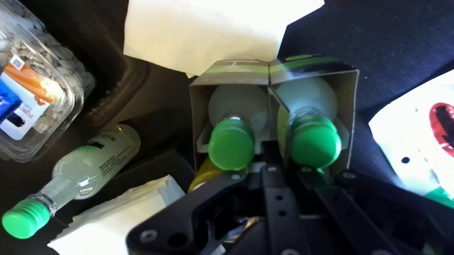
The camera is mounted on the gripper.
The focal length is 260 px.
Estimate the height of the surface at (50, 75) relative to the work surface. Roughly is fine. 65 mm
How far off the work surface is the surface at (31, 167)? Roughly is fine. 0 mm
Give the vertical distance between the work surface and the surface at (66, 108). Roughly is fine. 65 mm
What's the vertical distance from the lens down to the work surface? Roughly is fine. 298 mm
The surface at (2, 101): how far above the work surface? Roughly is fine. 74 mm
